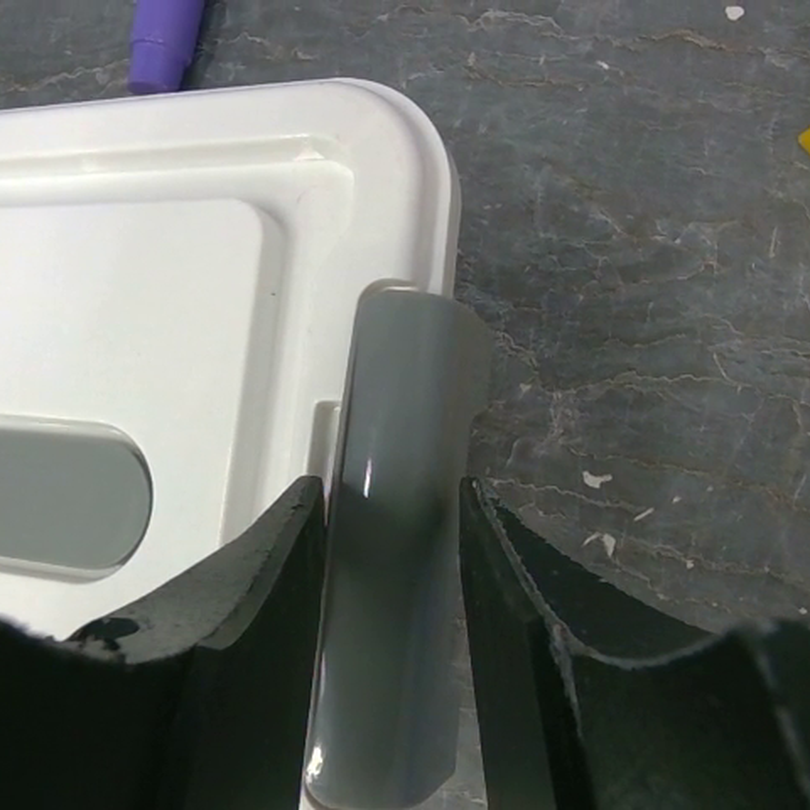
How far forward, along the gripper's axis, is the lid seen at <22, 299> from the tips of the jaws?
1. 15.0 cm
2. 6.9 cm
2. 6.9 cm
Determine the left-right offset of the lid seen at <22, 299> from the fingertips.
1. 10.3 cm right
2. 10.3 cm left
2. 10.3 cm left
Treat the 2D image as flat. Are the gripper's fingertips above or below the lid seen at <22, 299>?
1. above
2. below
2. below
